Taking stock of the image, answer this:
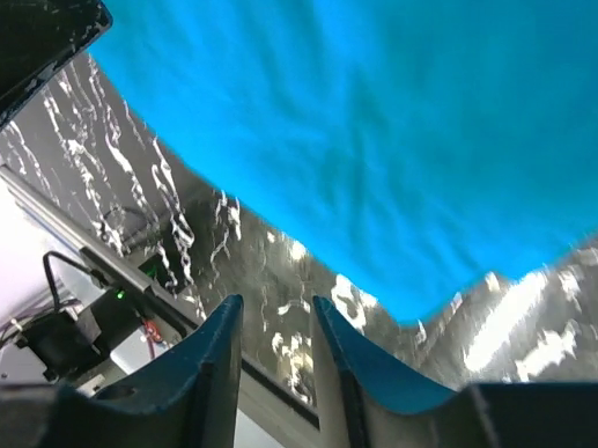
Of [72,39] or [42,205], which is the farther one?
[42,205]

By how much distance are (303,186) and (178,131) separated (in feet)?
0.210

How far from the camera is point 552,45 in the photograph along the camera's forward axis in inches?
4.70

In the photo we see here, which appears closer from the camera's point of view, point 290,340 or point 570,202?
point 570,202

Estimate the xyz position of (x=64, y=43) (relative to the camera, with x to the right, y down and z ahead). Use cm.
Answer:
(-7.5, -5.8, 14.4)

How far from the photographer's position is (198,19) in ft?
0.536

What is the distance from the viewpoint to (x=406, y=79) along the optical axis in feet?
0.475

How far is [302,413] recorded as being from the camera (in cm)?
44.4

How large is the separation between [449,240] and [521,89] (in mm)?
59

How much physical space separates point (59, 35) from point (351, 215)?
119 millimetres

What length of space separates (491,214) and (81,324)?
495 mm

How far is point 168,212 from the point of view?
0.364m

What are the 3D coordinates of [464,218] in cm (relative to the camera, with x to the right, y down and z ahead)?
(5.8, -0.2, 16.2)

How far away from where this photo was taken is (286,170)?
0.604 ft

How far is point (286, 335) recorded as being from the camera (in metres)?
0.357

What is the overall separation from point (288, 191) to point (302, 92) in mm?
43

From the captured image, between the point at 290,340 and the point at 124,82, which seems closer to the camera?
the point at 124,82

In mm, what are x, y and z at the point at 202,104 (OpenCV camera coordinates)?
(-39, -48, 184)

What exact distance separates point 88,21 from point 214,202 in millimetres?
169

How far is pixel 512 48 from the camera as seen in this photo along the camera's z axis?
0.408ft

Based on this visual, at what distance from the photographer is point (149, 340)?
63.9 cm

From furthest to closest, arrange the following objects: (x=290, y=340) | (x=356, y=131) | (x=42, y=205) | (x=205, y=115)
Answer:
(x=42, y=205) → (x=290, y=340) → (x=205, y=115) → (x=356, y=131)

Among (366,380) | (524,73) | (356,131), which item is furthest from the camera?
(356,131)
